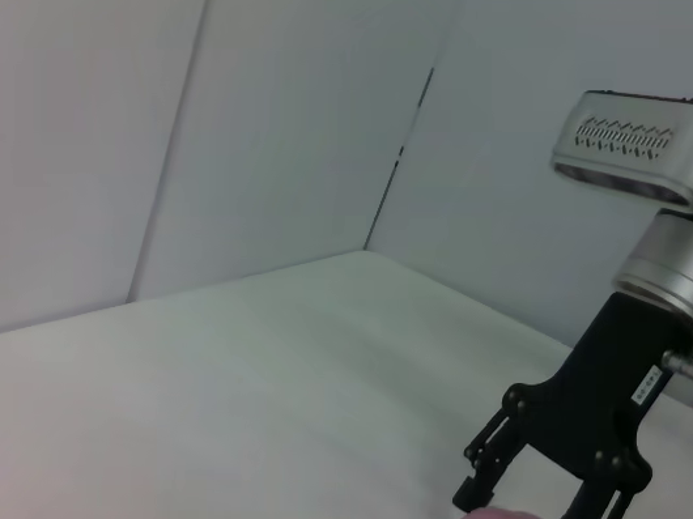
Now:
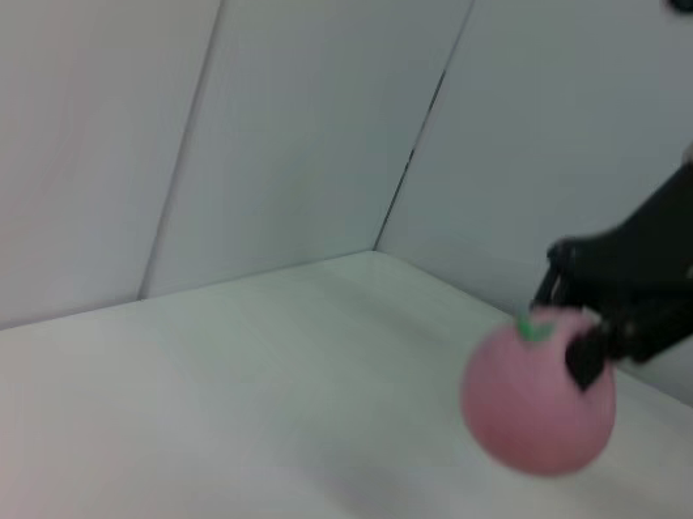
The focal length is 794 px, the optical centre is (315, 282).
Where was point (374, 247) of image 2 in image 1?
[365, 246]
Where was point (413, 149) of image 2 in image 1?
[402, 148]
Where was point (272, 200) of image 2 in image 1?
[260, 202]
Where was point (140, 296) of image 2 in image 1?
[129, 297]
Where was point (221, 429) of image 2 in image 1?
[210, 433]
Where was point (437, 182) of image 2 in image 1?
[426, 181]
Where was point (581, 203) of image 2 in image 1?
[569, 200]
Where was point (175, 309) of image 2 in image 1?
[164, 312]
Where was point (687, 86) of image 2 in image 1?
[673, 82]
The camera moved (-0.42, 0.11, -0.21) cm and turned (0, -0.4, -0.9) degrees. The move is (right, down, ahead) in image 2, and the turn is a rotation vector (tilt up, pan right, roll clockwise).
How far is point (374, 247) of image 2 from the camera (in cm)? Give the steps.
In image 1: (365, 246)
Lens distortion: small
Corrected for the turn = (365, 246) rotated by (0, 0.4, 0.9) degrees = (371, 247)
Shift in x = 371 - 374 = -3 px, too small to triangulate
Depth ≈ 90.1 cm
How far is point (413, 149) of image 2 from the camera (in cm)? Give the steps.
In image 1: (402, 148)
Lens distortion: small
Corrected for the turn = (402, 148) rotated by (0, 0.4, 0.9) degrees = (410, 149)
Shift in x = 410 - 413 = -3 px, too small to triangulate
Depth ≈ 85.9 cm
